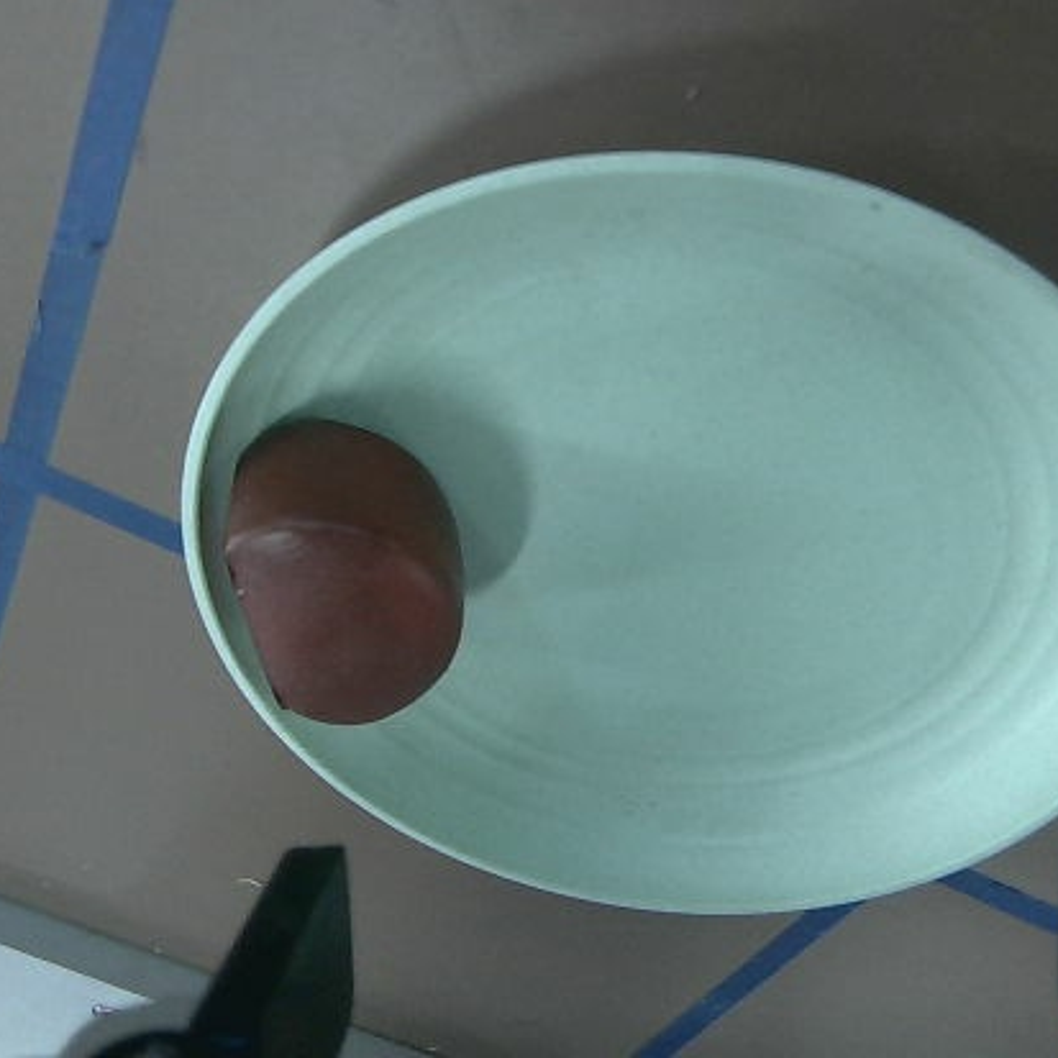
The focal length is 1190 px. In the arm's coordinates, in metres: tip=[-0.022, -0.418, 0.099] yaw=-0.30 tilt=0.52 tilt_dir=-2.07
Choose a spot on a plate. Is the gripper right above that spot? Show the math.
Plate: at (823, 505)
Going straight down, the gripper lands at: (719, 449)
Gap right in the picture: about 0.023 m
Gap up in the picture: about -0.014 m
Picture right, in the arm's axes = (cos(yaw), sin(yaw)) = (cos(-0.30), sin(-0.30)) = (0.955, -0.296)
Picture up, in the arm's axes = (-sin(yaw), cos(yaw)) = (0.296, 0.955)
Move = gap right * picture right + gap up * picture up = 0.023 * (0.955, -0.296) + (-0.014) * (0.296, 0.955) = (0.018, -0.020) m
New position = tip + move = (-0.022, -0.418) + (0.018, -0.020) = (-0.004, -0.438) m
Length of the move = sqrt(0.018^2 + (-0.020)^2) = 0.027 m
Lined up (within 0.02 m)? 0.027 >= 0.02, so no
